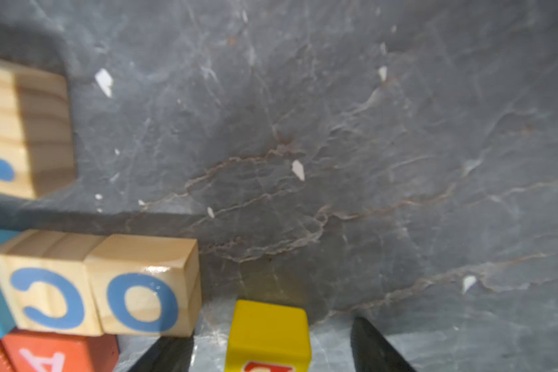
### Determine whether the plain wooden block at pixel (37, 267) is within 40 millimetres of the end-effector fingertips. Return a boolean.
False

